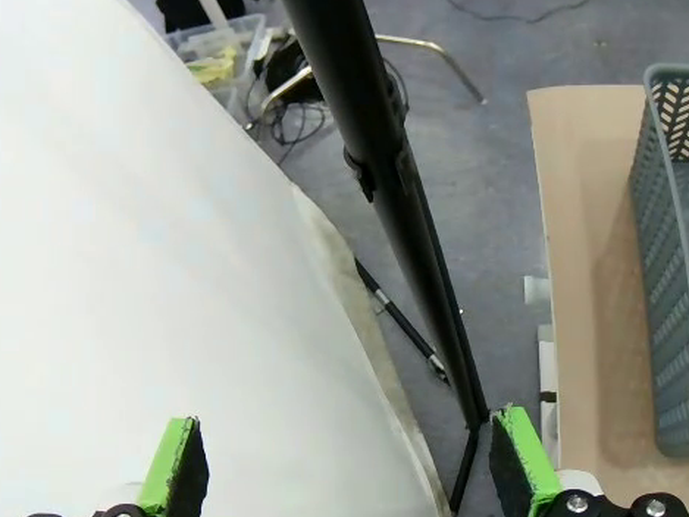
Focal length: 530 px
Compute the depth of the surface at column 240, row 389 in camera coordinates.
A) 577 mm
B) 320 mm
A
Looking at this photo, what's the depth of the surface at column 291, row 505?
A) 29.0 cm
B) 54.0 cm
B
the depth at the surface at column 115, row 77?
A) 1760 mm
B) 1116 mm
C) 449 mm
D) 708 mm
D
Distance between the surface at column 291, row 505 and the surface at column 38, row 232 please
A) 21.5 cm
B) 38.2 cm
B
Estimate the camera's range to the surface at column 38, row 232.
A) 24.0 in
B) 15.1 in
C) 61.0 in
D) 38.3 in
B
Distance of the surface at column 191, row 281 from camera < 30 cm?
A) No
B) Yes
A
